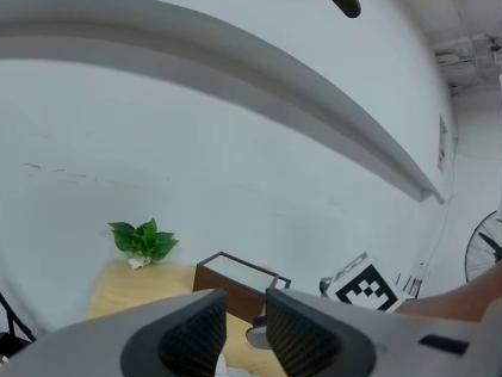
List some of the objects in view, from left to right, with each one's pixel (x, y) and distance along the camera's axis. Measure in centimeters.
1. green potted plant: [146, 245], 48.3 cm
2. brown box: [245, 284], 48.2 cm

